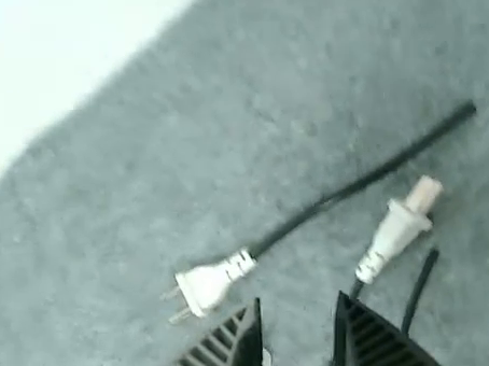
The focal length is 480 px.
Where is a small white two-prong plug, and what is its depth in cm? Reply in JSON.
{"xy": [203, 286], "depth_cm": 24.0}
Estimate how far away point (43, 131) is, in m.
0.30
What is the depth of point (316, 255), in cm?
23.7
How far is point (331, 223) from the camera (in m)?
0.24
